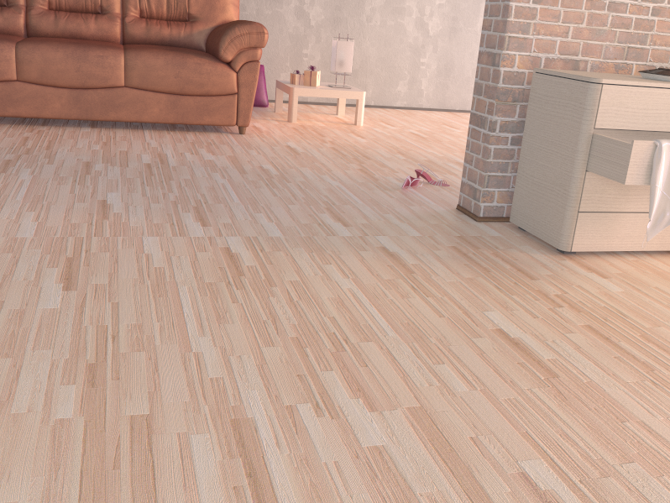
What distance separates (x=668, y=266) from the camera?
259 cm

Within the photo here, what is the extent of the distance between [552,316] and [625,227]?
2.59 feet

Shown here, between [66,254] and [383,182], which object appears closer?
[66,254]

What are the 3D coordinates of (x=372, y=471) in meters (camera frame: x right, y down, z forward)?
(0.06, 0.38, 1.27)

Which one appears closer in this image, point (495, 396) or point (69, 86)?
point (495, 396)

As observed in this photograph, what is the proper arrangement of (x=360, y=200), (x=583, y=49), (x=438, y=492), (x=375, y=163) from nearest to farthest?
1. (x=438, y=492)
2. (x=583, y=49)
3. (x=360, y=200)
4. (x=375, y=163)

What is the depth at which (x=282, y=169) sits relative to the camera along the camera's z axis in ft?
12.1

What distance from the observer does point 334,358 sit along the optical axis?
5.52 ft

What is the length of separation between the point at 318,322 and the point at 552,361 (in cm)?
58

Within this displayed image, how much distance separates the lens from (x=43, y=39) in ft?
14.2

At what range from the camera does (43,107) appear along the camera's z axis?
13.8 ft

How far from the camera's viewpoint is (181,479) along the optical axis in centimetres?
121

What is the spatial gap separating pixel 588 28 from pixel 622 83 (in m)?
0.51

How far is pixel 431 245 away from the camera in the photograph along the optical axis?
2.61 metres

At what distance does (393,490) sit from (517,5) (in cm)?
209

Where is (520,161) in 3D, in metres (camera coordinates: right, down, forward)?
(0.72, -0.35, 2.87)

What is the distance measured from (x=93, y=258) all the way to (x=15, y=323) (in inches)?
19.6

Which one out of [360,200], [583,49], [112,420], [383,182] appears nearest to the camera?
[112,420]

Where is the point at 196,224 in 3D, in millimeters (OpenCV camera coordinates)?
(-484, -94, 2634)

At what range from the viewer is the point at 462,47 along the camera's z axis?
6587 mm

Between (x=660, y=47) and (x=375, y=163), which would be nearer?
(x=660, y=47)

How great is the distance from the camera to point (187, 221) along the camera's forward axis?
8.75ft

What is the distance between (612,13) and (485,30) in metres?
0.48
